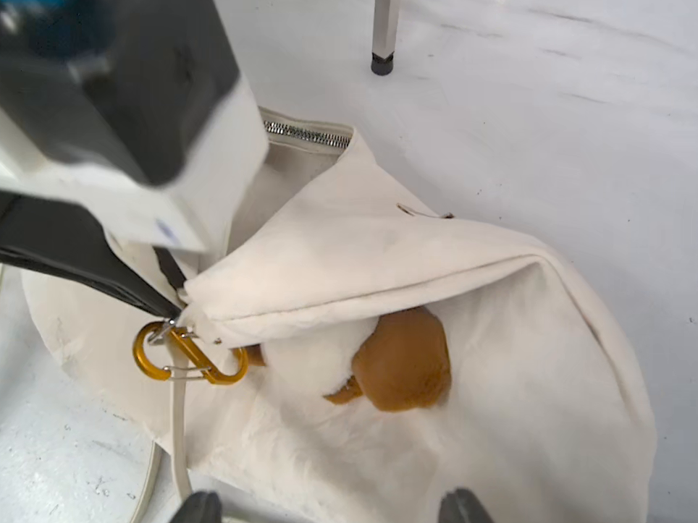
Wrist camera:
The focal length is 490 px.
Viewed in portrait after an anticlockwise quarter-turn, does the gold carabiner lie toward the top or bottom?
Options: top | bottom

bottom

With respect to the gold carabiner, does a leftward slide of the gripper in the camera image move it away from it or toward it?
Options: toward it | away from it

toward it

